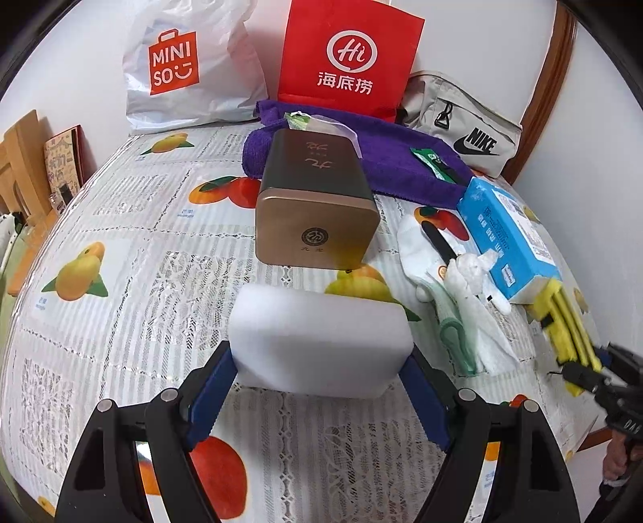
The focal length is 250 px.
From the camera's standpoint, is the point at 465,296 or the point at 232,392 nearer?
the point at 232,392

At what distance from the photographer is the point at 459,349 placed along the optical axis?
0.463ft

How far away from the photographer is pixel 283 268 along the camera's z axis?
0.188m

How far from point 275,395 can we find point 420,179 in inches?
10.63

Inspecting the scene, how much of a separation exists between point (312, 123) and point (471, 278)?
0.948ft

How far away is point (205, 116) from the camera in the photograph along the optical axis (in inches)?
11.75

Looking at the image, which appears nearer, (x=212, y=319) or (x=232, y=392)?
(x=232, y=392)

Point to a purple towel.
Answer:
(382,157)

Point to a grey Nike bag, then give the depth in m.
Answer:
(462,125), 0.373 m

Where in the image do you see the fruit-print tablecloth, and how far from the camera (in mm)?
(121, 282), 149 mm

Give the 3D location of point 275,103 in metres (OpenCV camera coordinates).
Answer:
(-0.069, -0.285, 0.323)

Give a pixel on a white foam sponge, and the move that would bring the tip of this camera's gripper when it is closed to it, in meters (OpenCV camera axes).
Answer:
[322,342], offset (0.002, -0.009, -0.031)

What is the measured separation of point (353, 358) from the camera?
103 mm

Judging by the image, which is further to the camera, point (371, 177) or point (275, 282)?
point (371, 177)

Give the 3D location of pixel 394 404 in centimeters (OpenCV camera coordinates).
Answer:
(5.0, 8.1, 14.0)

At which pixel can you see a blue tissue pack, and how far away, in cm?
(506, 233), 20.8 cm

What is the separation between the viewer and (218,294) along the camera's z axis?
0.534 feet

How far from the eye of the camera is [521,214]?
0.233 m

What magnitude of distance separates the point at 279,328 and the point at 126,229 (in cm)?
19.5

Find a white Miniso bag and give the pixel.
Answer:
(189, 68)

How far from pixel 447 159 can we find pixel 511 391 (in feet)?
1.277

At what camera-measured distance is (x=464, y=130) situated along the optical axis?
379mm

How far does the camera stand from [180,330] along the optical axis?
0.463ft
